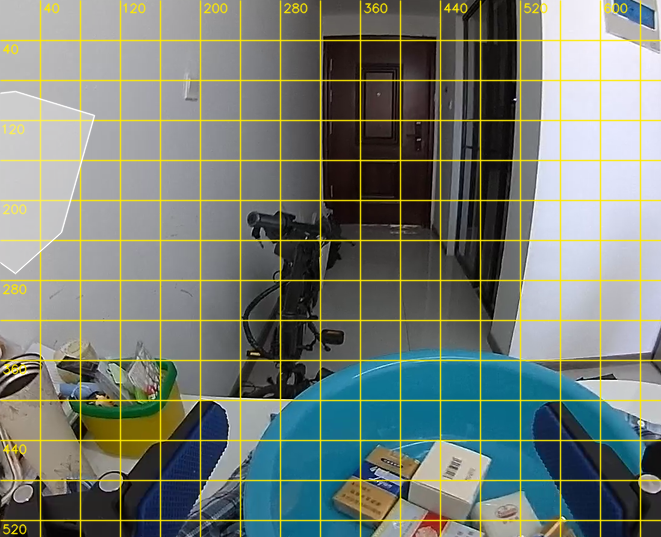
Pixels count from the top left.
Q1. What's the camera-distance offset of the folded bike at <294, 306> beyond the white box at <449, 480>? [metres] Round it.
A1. 0.8 m

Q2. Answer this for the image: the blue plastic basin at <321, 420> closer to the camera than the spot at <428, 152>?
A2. Yes

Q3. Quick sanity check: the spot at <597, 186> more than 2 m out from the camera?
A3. No

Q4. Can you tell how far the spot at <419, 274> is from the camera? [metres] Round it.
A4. 2.9 m

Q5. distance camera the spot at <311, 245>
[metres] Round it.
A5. 1.0 m

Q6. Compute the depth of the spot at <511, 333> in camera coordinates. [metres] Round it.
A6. 1.6 m

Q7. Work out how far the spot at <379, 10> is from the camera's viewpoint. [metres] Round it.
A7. 3.3 m

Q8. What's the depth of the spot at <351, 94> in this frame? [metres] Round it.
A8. 3.7 m

